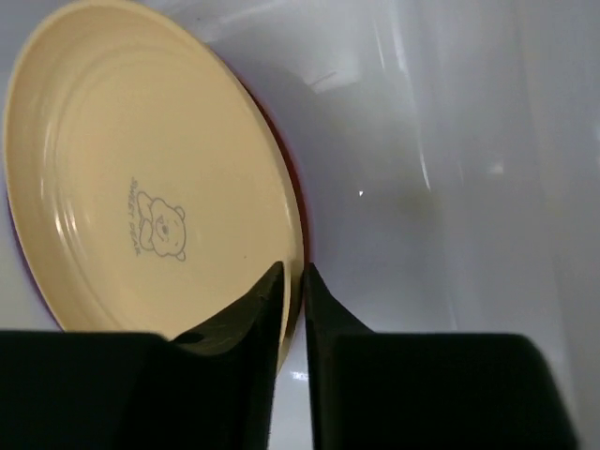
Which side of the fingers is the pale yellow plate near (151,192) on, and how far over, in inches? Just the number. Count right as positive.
-3.0
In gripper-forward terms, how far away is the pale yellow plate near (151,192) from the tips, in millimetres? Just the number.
53
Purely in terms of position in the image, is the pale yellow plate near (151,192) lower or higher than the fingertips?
higher
